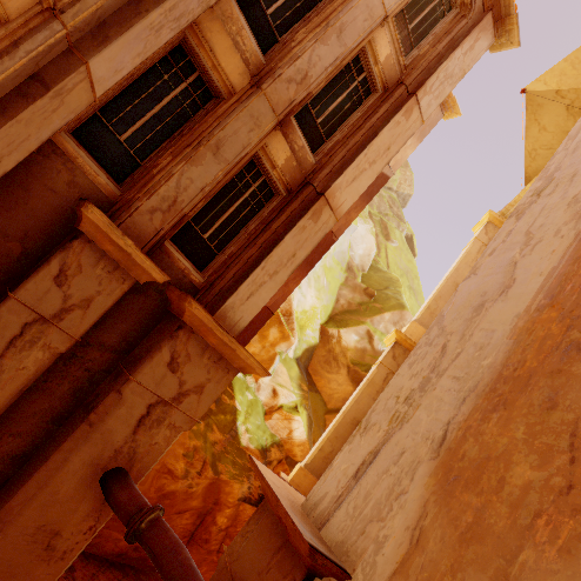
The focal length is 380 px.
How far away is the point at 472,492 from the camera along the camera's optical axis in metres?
3.74

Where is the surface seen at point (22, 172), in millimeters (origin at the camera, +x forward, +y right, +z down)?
(5829, -3914, -1696)

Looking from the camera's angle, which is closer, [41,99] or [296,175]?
[41,99]

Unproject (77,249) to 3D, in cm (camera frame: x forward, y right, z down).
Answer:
(614, -336, -61)

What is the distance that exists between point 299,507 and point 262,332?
1164cm

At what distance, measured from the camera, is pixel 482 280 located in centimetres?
683

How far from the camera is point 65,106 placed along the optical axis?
4854mm

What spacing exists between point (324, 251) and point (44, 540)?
1136 cm

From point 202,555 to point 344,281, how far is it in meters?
17.0

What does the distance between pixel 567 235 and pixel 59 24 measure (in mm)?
7135

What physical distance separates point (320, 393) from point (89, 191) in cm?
1719

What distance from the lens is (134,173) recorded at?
274 inches

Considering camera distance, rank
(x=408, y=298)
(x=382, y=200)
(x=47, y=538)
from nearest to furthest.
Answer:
(x=47, y=538) → (x=408, y=298) → (x=382, y=200)

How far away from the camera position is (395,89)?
394 inches

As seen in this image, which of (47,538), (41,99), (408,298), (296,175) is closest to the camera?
(41,99)

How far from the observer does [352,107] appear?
31.9ft

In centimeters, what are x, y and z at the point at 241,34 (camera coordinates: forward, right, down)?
(745, -88, -467)

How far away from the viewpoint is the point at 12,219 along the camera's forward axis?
5854 mm

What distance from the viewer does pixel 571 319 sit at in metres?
4.50

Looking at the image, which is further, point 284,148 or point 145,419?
point 284,148

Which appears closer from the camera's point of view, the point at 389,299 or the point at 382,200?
the point at 389,299

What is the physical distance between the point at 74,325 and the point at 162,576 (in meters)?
4.27

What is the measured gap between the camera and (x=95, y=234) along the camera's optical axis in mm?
6175
